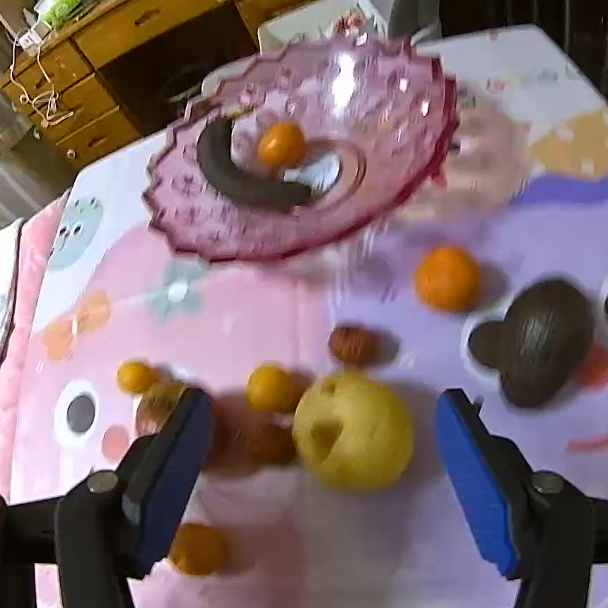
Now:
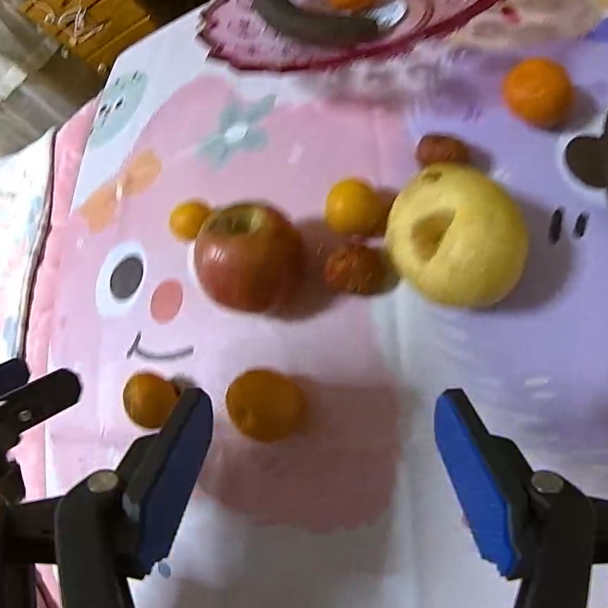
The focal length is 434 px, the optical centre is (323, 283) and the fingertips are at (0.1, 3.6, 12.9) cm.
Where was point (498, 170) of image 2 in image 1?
[403, 356]
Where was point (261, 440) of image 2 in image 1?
[194, 574]
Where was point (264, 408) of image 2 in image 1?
[193, 556]
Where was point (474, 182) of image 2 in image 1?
[365, 394]
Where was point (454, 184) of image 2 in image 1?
[347, 398]
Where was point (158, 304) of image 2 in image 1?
[108, 444]
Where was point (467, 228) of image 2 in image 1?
[354, 438]
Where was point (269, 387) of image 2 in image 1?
[197, 540]
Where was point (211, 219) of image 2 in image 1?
[150, 393]
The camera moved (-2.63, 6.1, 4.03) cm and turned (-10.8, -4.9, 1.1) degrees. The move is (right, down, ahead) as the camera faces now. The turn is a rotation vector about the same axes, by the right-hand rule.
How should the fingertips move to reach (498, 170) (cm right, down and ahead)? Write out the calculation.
Match in image 1: (403, 356)
Lens distortion: too large to triangulate
Estimated depth ≈ 23.8 cm
Right of the camera ≈ 10.4 cm
Down from the camera ≈ -6.8 cm
From the fingertips = (right, down, depth) - fingertips = (10.4, -6.8, 23.8) - (0.1, 3.6, 12.9) = (10.3, -10.4, 10.9) cm
Is that point where the fingertips would close? no
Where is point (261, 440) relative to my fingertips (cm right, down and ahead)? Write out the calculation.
Match in image 1: (194, 574)
Lens distortion: too large to triangulate
Estimated depth ≈ 22.1 cm
Right of the camera ≈ -3.3 cm
Down from the camera ≈ 8.4 cm
From the fingertips = (right, down, depth) - fingertips = (-3.3, 8.4, 22.1) - (0.1, 3.6, 12.9) = (-3.4, 4.8, 9.2) cm
Is that point where the fingertips would close? no
